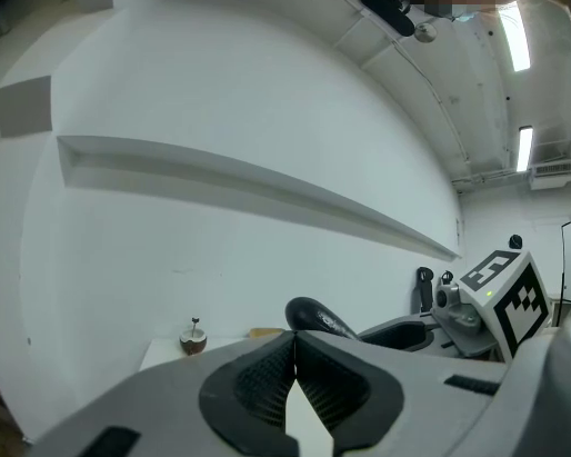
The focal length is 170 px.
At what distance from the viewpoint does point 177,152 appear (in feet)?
1.912

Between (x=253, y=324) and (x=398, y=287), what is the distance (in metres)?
1.403

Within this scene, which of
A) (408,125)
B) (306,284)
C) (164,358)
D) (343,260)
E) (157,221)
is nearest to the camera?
(164,358)

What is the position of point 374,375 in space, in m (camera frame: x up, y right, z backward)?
(-0.053, 0.033, -0.043)

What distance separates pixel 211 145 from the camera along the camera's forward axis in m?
0.597

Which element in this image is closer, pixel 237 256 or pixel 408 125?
pixel 237 256

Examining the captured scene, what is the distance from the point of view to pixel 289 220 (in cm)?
88.8

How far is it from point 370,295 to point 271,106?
1.394 metres

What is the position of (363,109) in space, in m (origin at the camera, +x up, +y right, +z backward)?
(1.020, 0.640, -1.201)

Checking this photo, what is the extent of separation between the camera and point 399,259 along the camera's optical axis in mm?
1408

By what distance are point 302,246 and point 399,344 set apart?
2.523ft

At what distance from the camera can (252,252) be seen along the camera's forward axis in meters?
0.772

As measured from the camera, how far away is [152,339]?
496 mm

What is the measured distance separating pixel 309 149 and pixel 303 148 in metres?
0.035

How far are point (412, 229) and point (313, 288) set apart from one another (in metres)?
1.155

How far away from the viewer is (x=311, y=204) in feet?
3.200

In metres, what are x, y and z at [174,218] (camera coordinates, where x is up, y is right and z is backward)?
(0.051, -0.465, -0.643)

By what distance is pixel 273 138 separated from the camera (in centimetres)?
73.0

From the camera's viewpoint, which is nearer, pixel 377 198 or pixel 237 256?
pixel 237 256

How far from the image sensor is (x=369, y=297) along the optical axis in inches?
44.80

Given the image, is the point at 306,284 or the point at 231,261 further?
the point at 306,284

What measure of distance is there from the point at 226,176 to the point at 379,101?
1.781 metres

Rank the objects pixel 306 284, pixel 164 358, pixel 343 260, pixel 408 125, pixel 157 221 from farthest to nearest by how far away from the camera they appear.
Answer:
1. pixel 408 125
2. pixel 343 260
3. pixel 306 284
4. pixel 157 221
5. pixel 164 358
